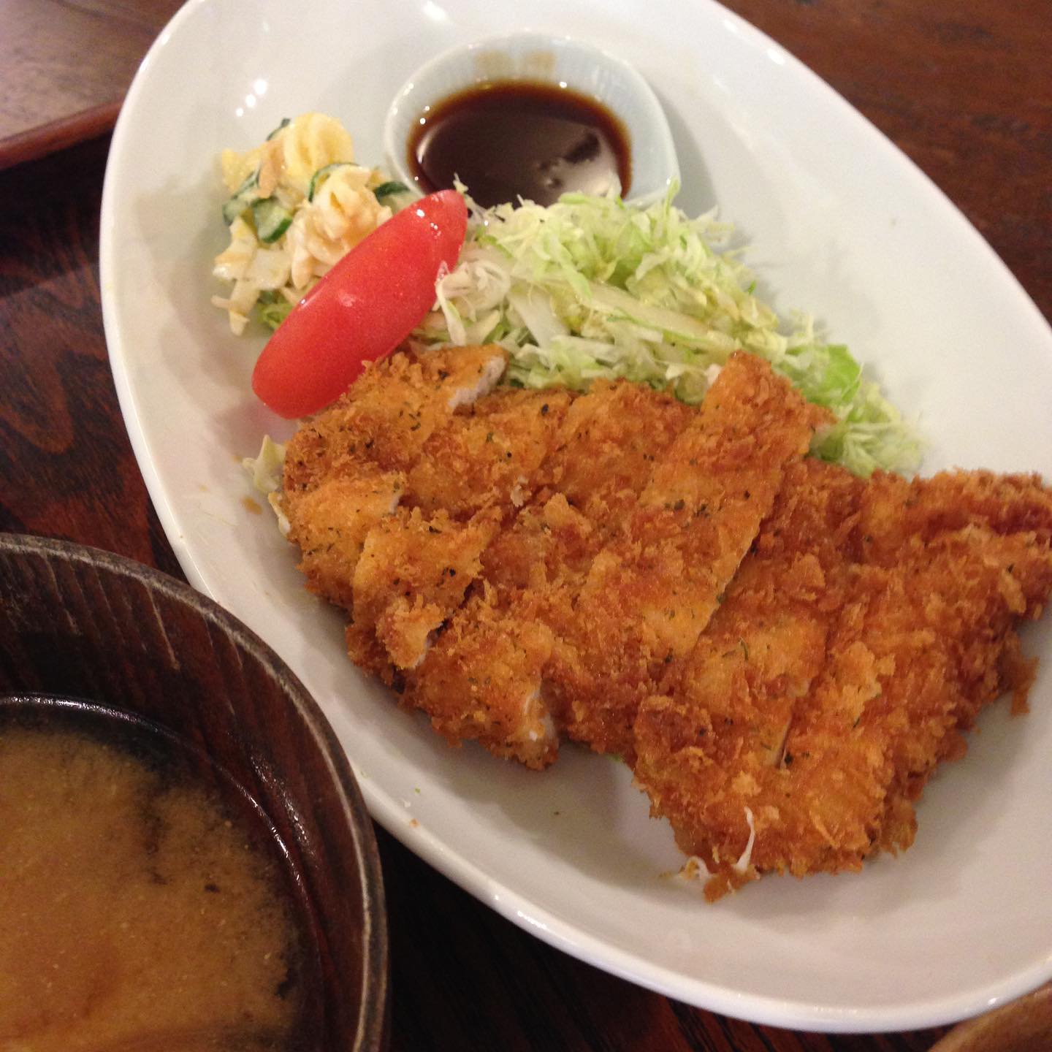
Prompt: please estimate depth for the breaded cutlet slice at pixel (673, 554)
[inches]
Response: 10.8 in

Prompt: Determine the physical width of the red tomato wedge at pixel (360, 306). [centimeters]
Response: 2.5 cm

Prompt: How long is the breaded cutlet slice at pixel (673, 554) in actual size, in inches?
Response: 3.7 in

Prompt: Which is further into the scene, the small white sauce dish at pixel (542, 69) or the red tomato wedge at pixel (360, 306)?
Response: the small white sauce dish

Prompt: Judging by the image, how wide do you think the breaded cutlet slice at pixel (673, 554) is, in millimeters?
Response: 27 mm

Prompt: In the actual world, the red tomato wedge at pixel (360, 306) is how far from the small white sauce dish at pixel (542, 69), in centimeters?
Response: 12.2 cm

